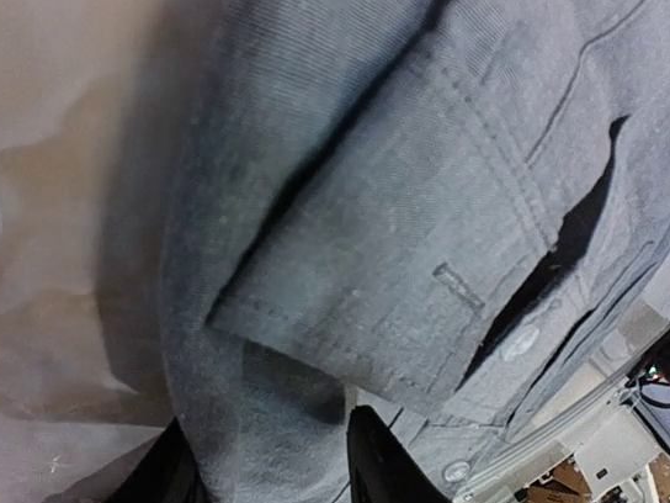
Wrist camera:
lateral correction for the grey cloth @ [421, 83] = Right.
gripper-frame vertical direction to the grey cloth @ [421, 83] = Up.
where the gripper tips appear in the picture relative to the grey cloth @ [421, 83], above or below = Below.
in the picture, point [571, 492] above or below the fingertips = Below.
